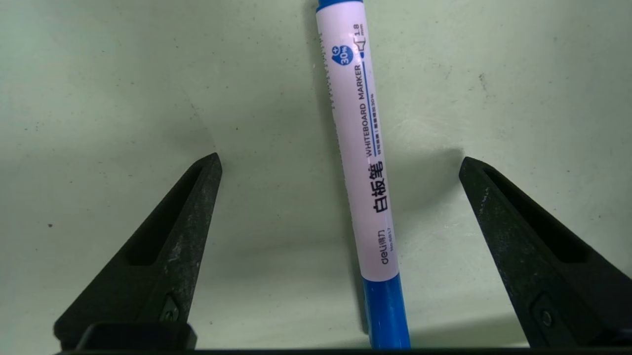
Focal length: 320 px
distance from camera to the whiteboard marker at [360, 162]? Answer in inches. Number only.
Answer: 4.4
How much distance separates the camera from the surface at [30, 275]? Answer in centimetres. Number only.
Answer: 13.4
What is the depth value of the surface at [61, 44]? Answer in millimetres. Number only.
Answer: 113
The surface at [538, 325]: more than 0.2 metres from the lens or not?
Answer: no
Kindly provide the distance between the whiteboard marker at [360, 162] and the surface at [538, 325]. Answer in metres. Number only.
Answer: 0.066
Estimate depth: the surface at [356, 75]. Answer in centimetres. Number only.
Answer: 10.4
